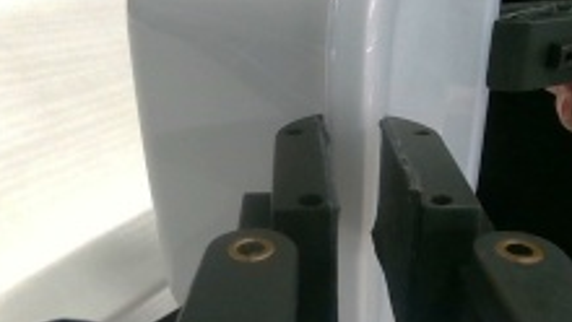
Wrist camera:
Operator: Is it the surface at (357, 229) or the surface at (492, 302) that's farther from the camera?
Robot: The surface at (357, 229).
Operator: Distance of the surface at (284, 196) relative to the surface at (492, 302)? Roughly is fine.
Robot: 3 cm.
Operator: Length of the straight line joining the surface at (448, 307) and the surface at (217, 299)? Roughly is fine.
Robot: 4 cm.
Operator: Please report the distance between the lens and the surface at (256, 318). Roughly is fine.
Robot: 6 cm.
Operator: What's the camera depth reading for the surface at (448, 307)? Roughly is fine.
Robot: 8 cm.
